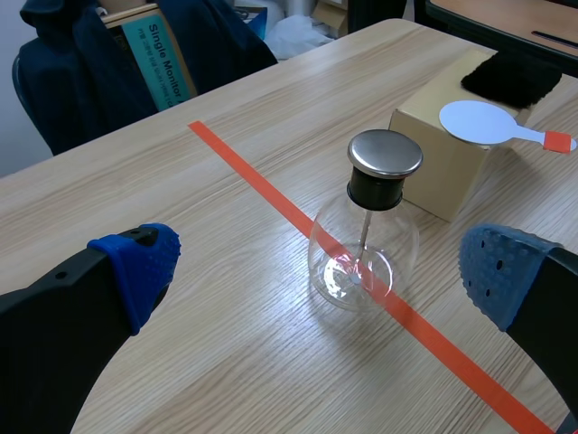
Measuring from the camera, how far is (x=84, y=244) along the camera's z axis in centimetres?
38.8

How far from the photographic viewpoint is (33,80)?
522 mm

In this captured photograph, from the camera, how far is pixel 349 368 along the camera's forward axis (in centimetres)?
29.4

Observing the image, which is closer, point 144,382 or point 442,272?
point 144,382

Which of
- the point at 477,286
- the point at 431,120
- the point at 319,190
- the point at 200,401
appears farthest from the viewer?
the point at 319,190

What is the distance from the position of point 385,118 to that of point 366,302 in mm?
310

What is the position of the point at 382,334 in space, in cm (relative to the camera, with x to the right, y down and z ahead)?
(7.9, 9.7, 31.1)

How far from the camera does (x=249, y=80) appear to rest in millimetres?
597

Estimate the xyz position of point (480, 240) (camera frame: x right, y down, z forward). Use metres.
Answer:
(0.050, 0.004, 0.094)

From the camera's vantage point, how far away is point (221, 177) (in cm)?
44.7

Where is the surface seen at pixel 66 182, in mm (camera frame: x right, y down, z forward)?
(-291, -55, 454)

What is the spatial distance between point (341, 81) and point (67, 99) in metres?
0.429

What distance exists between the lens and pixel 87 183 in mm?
451

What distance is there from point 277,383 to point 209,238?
0.170m

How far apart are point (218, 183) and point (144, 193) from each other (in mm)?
90

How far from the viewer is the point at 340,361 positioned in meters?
0.298

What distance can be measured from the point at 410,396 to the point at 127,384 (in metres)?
0.230

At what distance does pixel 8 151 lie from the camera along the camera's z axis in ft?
3.640

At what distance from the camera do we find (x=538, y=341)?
0.081 meters

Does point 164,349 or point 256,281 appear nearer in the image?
point 164,349

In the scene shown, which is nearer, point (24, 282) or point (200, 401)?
point (200, 401)

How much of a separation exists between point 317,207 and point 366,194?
0.167 m

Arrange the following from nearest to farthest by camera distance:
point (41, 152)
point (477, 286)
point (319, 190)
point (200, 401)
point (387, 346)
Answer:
point (477, 286)
point (200, 401)
point (387, 346)
point (319, 190)
point (41, 152)
